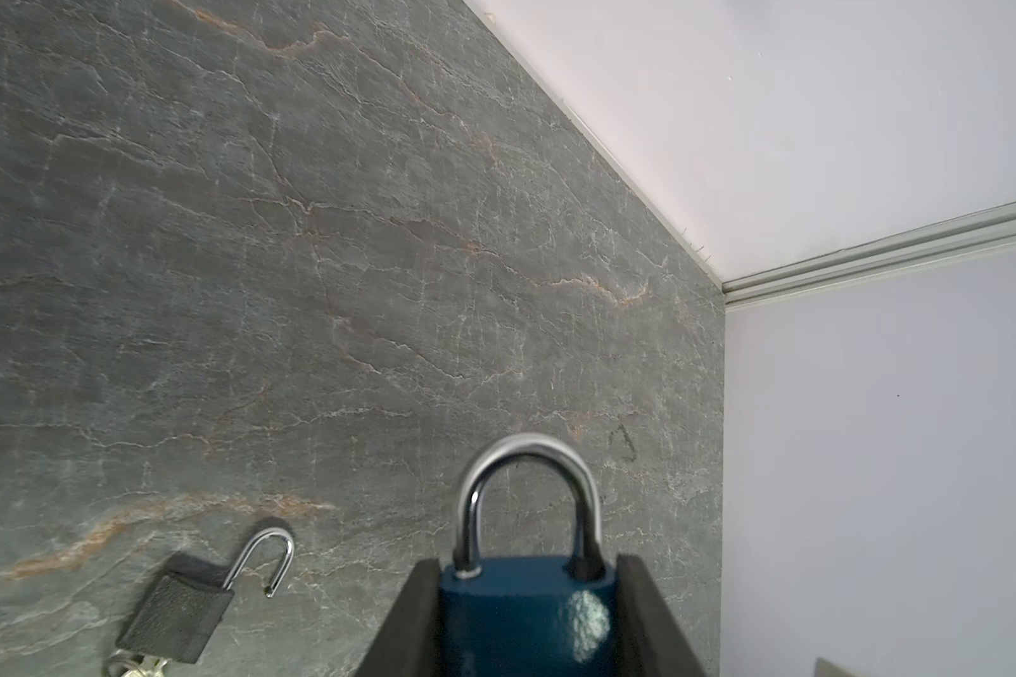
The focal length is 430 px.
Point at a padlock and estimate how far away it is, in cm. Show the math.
Position in the image: (530, 613)
Opposite edges: (440, 583), (615, 580)
Apparent span = √((615 − 440)² + (583 − 580)²) = 175 px
True span ≈ 3.5 cm
Distance from the camera = focal length × true span ÷ apparent span = 430 × 3.5 ÷ 175 = 8.6 cm
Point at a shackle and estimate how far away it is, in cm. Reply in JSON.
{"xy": [517, 448], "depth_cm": 9.1}
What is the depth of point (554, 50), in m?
0.442
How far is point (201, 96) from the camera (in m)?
0.234
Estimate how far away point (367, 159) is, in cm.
29.6
